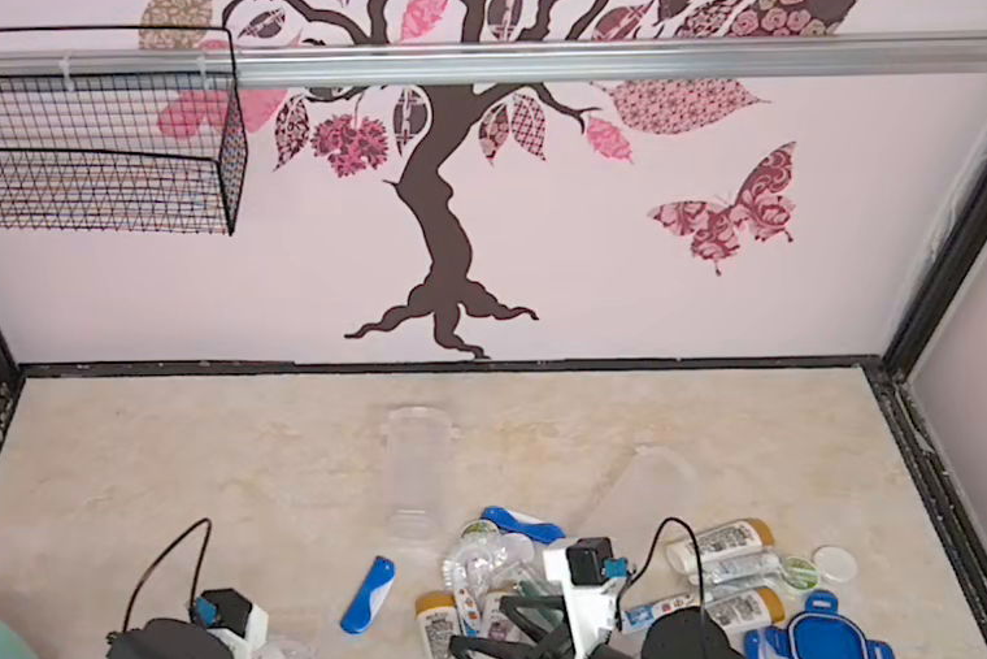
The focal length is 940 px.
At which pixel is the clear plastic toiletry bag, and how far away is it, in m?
(483, 560), 1.020 m
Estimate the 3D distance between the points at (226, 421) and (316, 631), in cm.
33.2
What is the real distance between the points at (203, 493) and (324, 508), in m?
0.145
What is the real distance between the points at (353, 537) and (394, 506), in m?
0.059
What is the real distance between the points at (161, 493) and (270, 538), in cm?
14.8
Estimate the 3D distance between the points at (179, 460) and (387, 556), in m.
0.296
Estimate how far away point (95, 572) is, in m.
1.057
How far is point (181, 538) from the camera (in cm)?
53.8
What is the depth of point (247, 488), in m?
1.113
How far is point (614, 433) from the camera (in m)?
1.169
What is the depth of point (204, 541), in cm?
60.8
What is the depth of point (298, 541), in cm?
106.6
